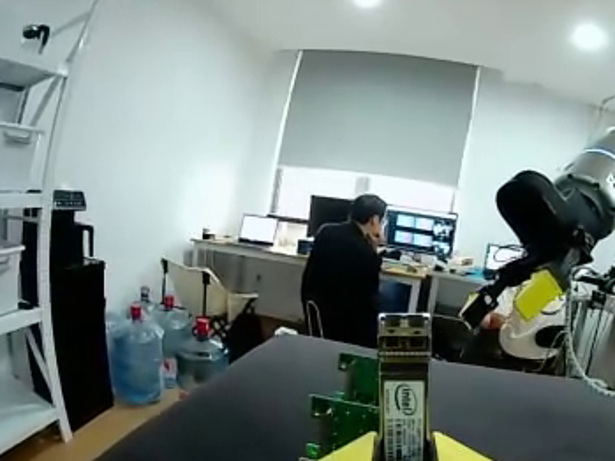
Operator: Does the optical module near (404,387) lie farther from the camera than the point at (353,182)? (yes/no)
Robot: No.
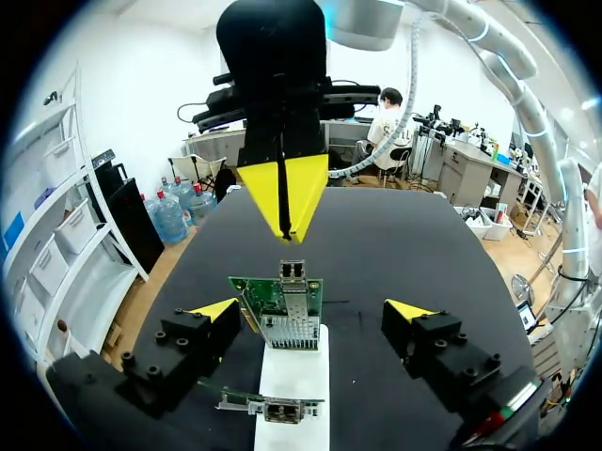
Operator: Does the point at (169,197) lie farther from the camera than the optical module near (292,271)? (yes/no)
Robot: Yes.
